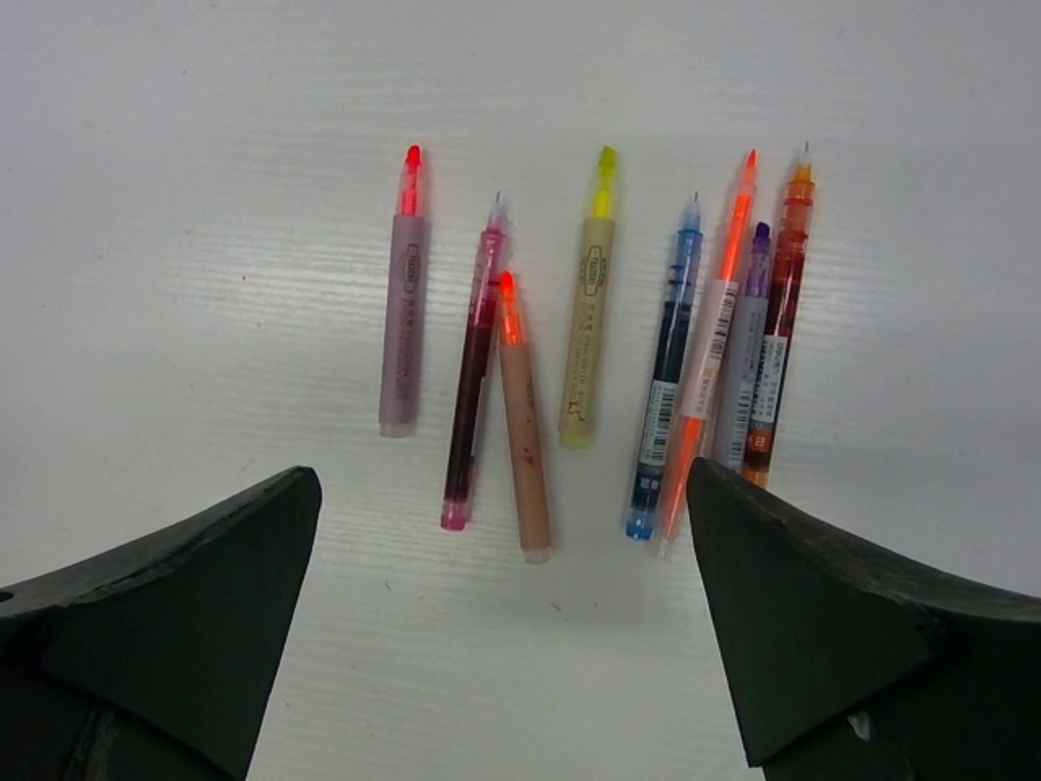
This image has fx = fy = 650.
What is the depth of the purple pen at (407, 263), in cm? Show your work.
Physical span ≈ 10.7 cm
Endpoints: (396, 437), (416, 145)
Span in the image = sqrt((416 - 396)^2 + (437 - 145)^2) = 293 px
Depth = focal length * physical span / span in the image = 650 * 10.7 / 293 = 23.7 cm
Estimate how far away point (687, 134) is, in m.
0.22
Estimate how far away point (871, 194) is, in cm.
21.5
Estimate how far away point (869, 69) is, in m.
0.21
